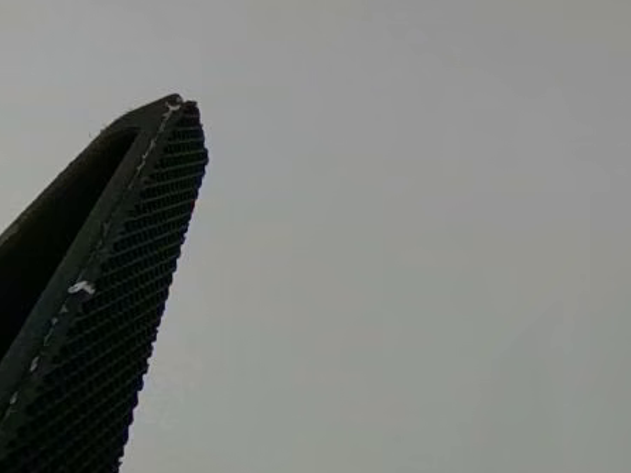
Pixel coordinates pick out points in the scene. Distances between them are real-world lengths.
[INFO] measured distance the spot at 448,364 to the spot at 545,65: 0.164 metres
[INFO] the spot at 545,65 distance to camera: 0.377 metres
[INFO] the spot at 309,198 vs the spot at 357,360 nearer camera: the spot at 357,360
[INFO] the spot at 448,364 to the spot at 45,414 depth separation: 0.183 metres
[INFO] depth reading for the spot at 576,132: 0.342 metres
[INFO] spatial distance the spot at 496,442 to the spot at 357,360: 0.049 metres
